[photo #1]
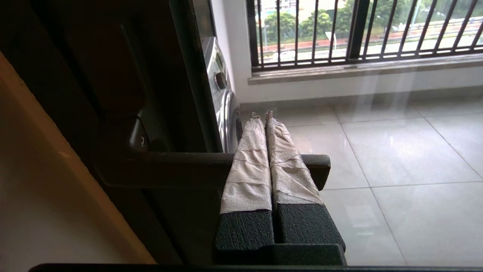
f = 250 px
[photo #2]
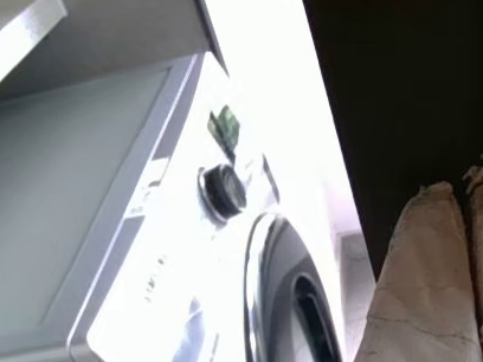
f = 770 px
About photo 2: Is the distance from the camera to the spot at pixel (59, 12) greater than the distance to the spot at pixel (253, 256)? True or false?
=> true
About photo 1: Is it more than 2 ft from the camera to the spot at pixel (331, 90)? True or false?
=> true
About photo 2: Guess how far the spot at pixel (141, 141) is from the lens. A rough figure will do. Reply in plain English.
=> Seen from the camera, the spot at pixel (141, 141) lies at a depth of 3 ft.
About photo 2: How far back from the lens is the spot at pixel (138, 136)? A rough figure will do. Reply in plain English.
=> The spot at pixel (138, 136) sits 3 ft from the camera.
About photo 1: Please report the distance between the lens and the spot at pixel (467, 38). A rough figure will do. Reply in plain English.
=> Measured from the camera, the spot at pixel (467, 38) is 6 ft away.
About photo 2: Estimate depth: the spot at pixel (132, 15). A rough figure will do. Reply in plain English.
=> In camera coordinates, the spot at pixel (132, 15) has a depth of 4 ft.
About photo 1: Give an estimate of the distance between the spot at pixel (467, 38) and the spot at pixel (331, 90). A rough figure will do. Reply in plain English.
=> Measured in 3D, the distance from the spot at pixel (467, 38) to the spot at pixel (331, 90) is 4 ft.
